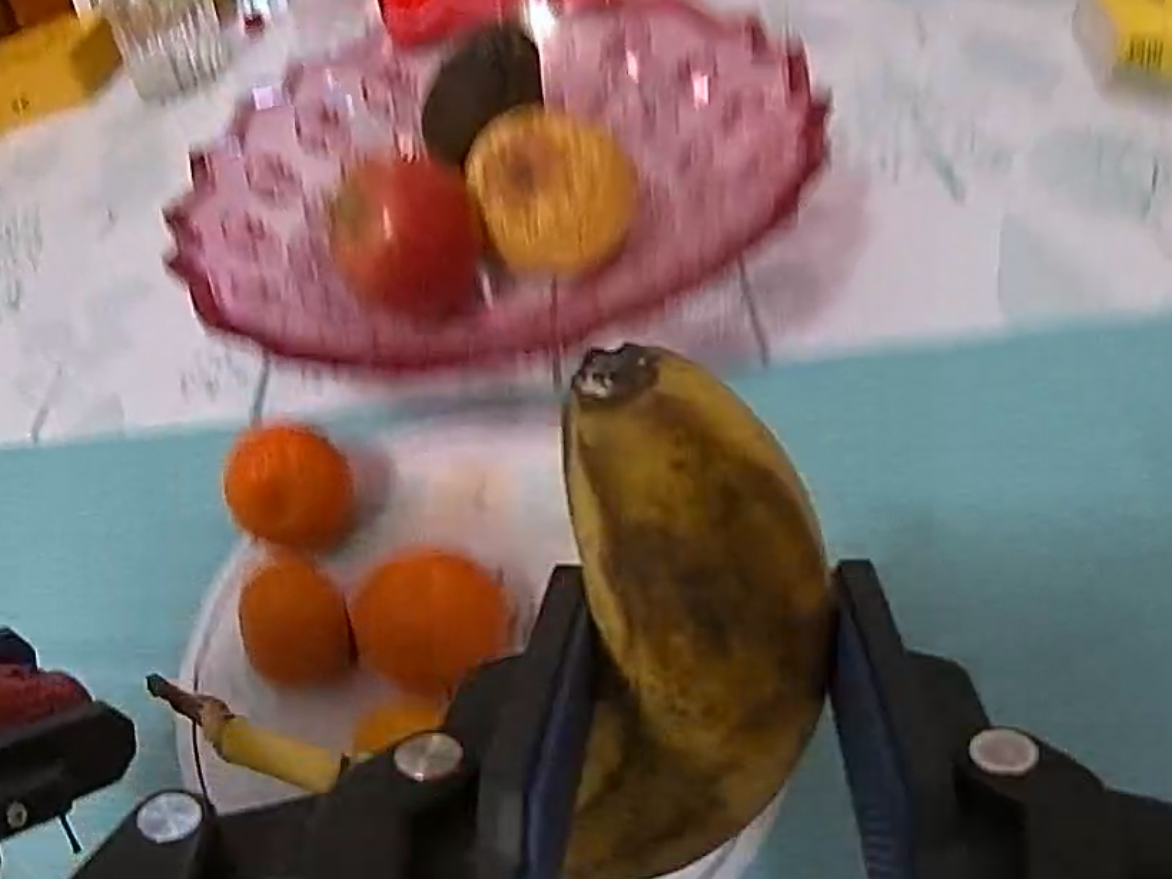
(1) How far from the yellow fruit at [703, 559] is the red apple at [401, 222] in cm?
Solution: 24.7
(2) how wide would u say the yellow fruit at [703, 559] is
Use cm.
Solution: 3.0
(3) For the plate at [719, 119] and the yellow fruit at [703, 559], which is farther from the camera?
Solution: plate
(4) the depth at the red apple at [401, 222] in cm?
Solution: 30.8
